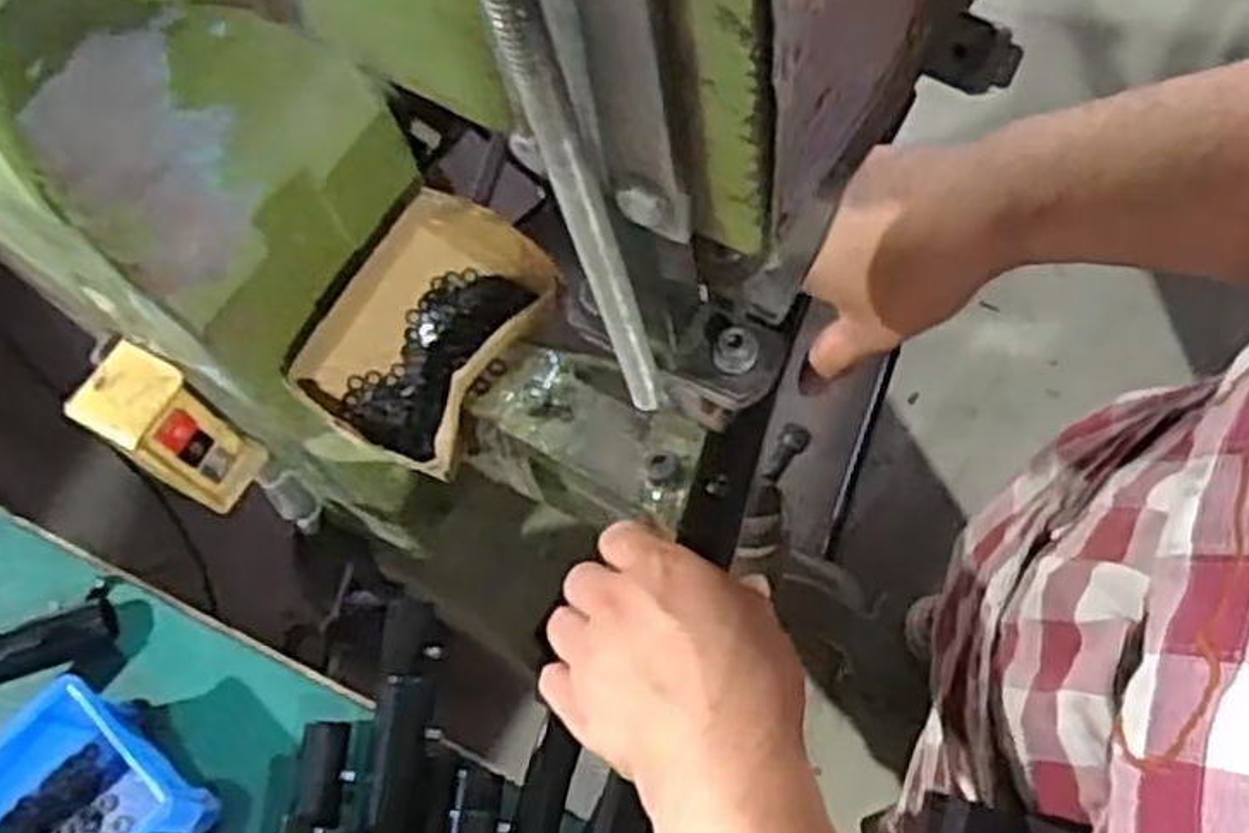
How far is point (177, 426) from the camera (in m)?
0.617
